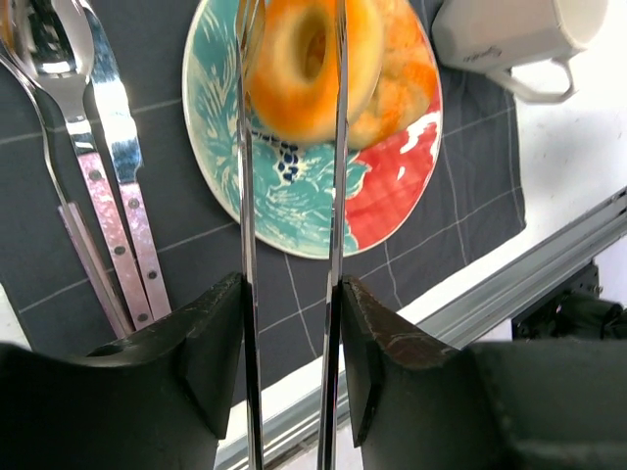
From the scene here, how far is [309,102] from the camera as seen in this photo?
0.221 m

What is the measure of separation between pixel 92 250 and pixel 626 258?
0.755m

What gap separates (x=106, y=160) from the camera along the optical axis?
0.730 feet

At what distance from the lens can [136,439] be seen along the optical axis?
64 mm

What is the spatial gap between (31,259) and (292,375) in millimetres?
202

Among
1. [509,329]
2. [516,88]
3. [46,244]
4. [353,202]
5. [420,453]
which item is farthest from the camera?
[509,329]

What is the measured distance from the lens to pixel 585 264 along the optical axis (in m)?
0.548

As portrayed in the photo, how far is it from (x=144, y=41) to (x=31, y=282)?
15.4 centimetres

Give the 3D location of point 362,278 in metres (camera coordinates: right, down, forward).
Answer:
(0.049, 0.035, 0.335)

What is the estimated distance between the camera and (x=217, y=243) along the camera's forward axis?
266 millimetres

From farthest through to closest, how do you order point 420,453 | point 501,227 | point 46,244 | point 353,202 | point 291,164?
point 501,227 → point 353,202 → point 291,164 → point 46,244 → point 420,453

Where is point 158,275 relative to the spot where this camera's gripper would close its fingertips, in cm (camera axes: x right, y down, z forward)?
(-8.9, 0.7, 9.5)

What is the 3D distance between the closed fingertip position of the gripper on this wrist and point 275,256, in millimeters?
140

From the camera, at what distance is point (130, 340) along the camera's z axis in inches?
3.29

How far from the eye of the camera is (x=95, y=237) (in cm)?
22.3

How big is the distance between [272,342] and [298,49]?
0.677ft

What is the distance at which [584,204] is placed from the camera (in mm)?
526

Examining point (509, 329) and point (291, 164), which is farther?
point (509, 329)

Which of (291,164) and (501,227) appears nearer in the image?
(291,164)

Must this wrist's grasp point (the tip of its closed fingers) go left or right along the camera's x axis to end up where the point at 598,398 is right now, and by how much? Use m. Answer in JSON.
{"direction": "right", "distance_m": 0.029}

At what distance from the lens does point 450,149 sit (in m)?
0.372

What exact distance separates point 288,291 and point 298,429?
12.5 cm

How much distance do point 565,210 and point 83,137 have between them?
21.59 inches

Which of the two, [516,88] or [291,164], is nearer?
[291,164]

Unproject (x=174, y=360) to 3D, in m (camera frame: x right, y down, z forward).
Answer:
(-0.027, 0.025, 0.079)

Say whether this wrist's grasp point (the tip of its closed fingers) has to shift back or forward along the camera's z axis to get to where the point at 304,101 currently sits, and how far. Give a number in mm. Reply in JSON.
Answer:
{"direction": "forward", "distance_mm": 72}

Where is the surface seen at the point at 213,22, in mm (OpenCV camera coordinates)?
(-55, -129, 227)
